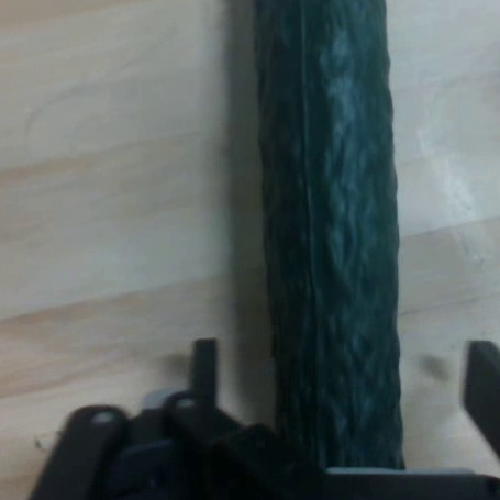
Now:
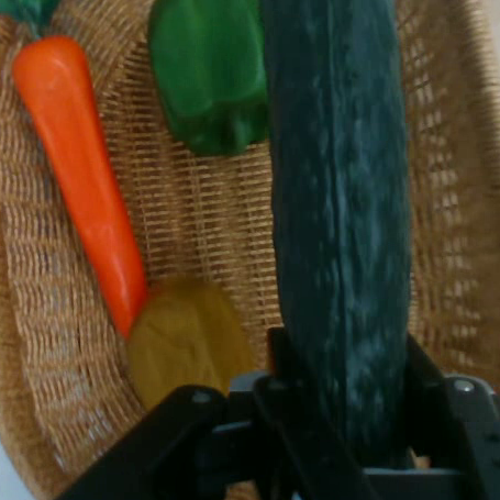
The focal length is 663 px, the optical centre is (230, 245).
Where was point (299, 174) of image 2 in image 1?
moved
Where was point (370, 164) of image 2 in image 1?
moved
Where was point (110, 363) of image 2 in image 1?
out of view
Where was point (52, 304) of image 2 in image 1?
out of view
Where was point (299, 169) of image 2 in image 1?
moved
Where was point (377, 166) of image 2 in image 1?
moved
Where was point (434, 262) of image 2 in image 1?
out of view
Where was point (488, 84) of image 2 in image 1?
out of view
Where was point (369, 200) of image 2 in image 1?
moved
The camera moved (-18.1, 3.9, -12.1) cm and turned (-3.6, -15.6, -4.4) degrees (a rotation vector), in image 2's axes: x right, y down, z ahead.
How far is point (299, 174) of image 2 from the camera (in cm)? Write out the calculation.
In image 1: it moved, so can't triangulate
Estimated depth ≈ 14.1 cm
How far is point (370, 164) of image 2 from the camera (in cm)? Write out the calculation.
In image 1: it moved, so can't triangulate
Estimated depth ≈ 13.7 cm
